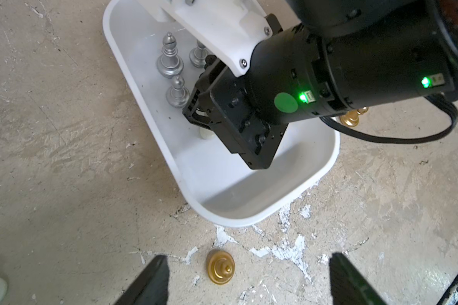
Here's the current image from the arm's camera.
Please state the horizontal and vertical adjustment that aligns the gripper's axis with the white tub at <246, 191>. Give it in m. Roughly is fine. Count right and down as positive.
[-0.01, 0.10]
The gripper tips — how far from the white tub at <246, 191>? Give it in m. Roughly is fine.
0.18
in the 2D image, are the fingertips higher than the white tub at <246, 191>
no
